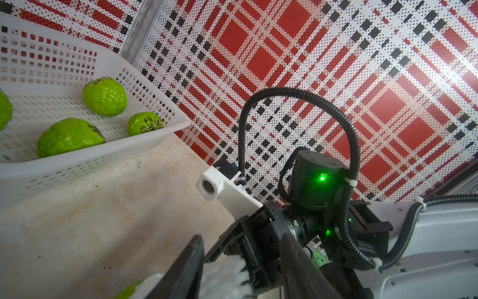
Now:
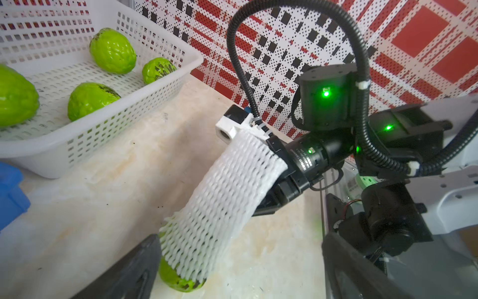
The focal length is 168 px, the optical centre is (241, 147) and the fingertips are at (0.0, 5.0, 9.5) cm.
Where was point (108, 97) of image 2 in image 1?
[93, 136]
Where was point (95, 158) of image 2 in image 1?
[46, 196]
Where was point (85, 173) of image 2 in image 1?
[26, 212]
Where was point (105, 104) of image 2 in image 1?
[87, 142]
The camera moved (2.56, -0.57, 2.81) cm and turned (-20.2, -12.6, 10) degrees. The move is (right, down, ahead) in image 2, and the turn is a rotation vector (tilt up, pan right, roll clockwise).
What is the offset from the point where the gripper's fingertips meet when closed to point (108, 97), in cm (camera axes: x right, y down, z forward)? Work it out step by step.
In image 1: (93, 136)
Lens distortion: small
Corrected for the turn = (93, 136) rotated by (20.2, 12.6, -10) degrees = (138, 101)
Disparity in x = 138 − 108 = 30 px
Pixels from centre = 138 − 241 = -103 px
Depth = (focal length × move right − pixels from centre × move ahead) ÷ disparity = (168 × 2.56 − (-103) × 2.81) ÷ 30 = (430.08 − (-289.43)) ÷ 30 = 719.51 ÷ 30 = 24.0 cm
Right of the camera ≈ -19.1 cm
Down from the camera ≈ -6.8 cm
From the fingertips = (right, down, depth) − fingertips = (-19.1, -6.8, 24.0) − (0.0, 5.0, 9.5) = (-19.1, -11.8, 14.5) cm
Between the fingers? no
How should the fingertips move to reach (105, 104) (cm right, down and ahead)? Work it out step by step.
In image 1: (87, 142)
Lens distortion: small
Corrected for the turn = (87, 142) rotated by (20.2, 12.6, -10) degrees = (136, 107)
Disparity in x = 136 − 105 = 31 px
Pixels from centre = 136 − 241 = -105 px
Depth = (focal length × move right − pixels from centre × move ahead) ÷ disparity = (168 × 2.56 − (-105) × 2.81) ÷ 31 = (430.08 − (-295.05)) ÷ 31 = 725.13 ÷ 31 = 23.4 cm
Right of the camera ≈ -19.0 cm
Down from the camera ≈ -5.7 cm
From the fingertips = (right, down, depth) − fingertips = (-19.0, -5.7, 23.4) − (0.0, 5.0, 9.5) = (-19.0, -10.7, 13.9) cm
Between the fingers? no
